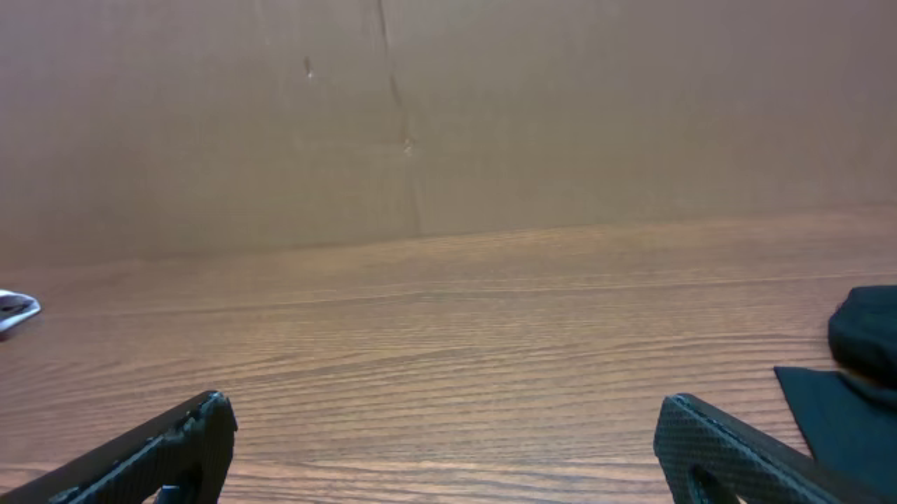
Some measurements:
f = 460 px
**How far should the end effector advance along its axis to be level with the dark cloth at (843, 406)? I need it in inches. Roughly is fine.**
About 6 in

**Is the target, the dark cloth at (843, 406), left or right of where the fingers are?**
Right

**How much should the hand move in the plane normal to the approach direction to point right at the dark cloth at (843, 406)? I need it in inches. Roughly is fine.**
10 in right, 6 in down

